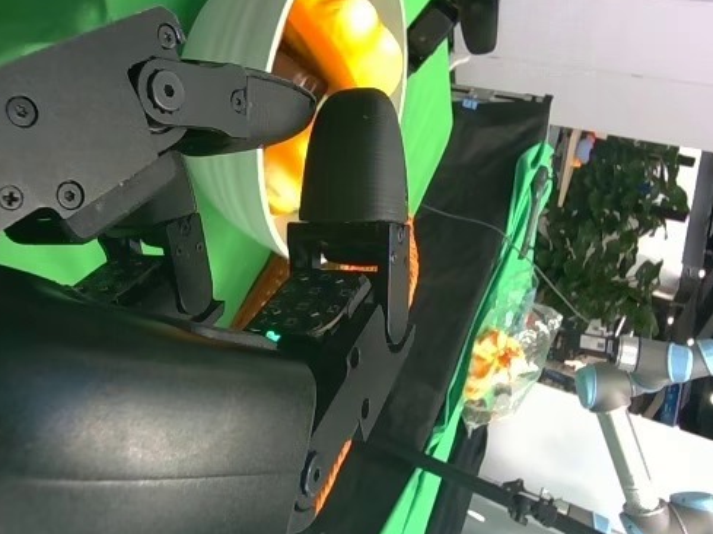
Prompt: Along the viewing direction, how far away is the spot at pixel (616, 321)? Measure in m. Leave out the unit.
Response: 3.88

Prompt: Using depth, how far is the spot at pixel (710, 286) from the spot at pixel (462, 209)? Measure in m. Leave out the unit.
Response: 4.62

Prompt: I need the actual distance from the spot at pixel (512, 82) to the spot at pixel (446, 385), not the on-screen one. Measure in m. Leave out the unit.
Response: 1.99

Prompt: The spot at pixel (462, 209) — depth? Measure in m. Leave out the unit.
Response: 1.14

